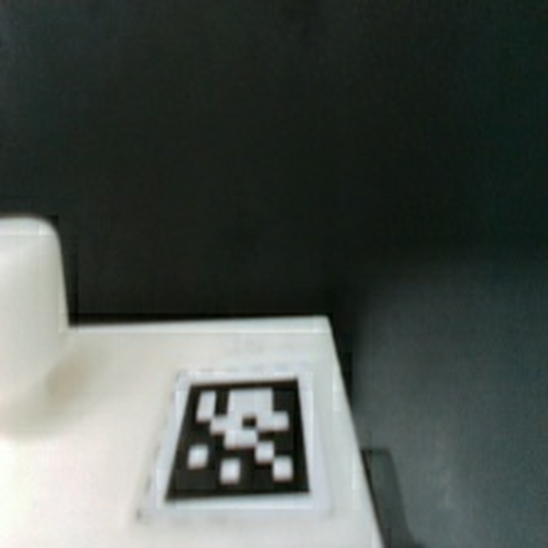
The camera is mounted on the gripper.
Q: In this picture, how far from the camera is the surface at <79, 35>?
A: Roughly 8.3 centimeters from the viewpoint.
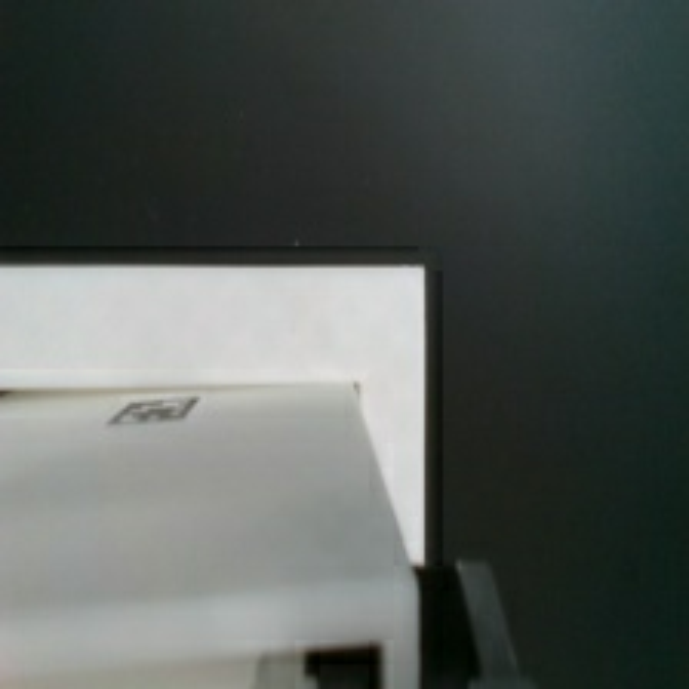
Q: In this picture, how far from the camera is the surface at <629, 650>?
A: Roughly 19.3 centimeters from the viewpoint.
